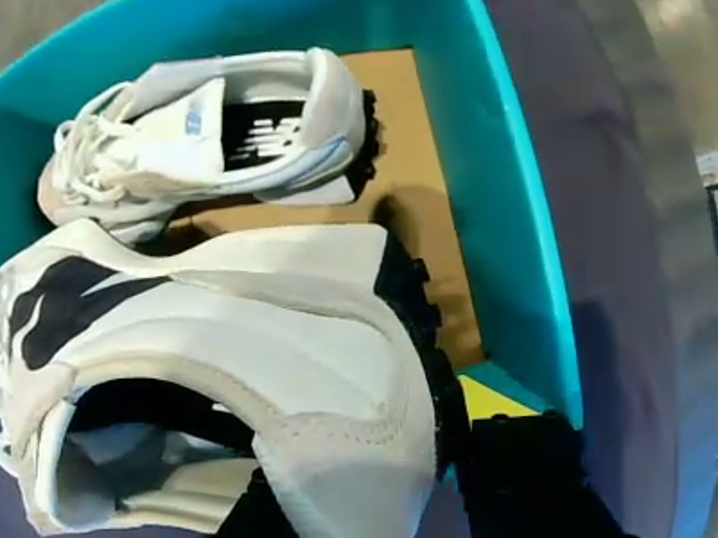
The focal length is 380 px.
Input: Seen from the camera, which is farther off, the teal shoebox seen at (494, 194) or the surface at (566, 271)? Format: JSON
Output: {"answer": "surface at (566, 271)"}
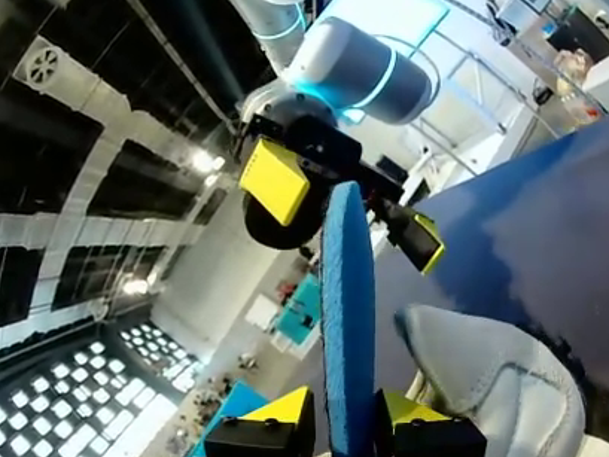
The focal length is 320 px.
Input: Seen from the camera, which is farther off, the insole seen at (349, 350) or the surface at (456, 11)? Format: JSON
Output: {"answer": "surface at (456, 11)"}
